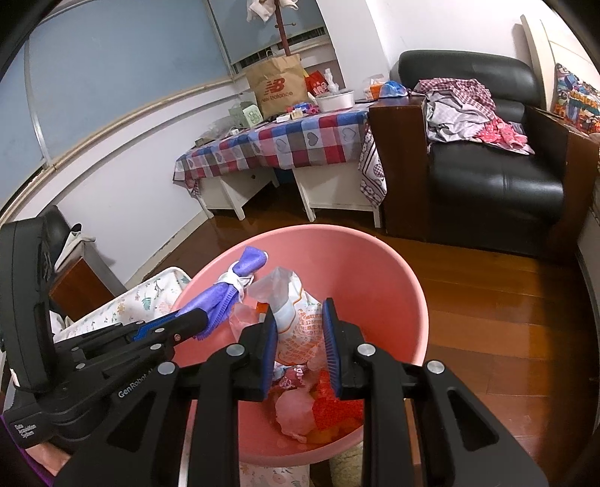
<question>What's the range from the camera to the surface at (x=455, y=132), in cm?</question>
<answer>66.0 cm.</answer>
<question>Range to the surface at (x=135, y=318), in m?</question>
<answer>0.266 m.</answer>
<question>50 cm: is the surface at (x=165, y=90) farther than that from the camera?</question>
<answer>Yes.</answer>
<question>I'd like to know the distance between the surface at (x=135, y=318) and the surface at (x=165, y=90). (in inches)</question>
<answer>63.8 in.</answer>
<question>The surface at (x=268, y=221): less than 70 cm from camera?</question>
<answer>No.</answer>
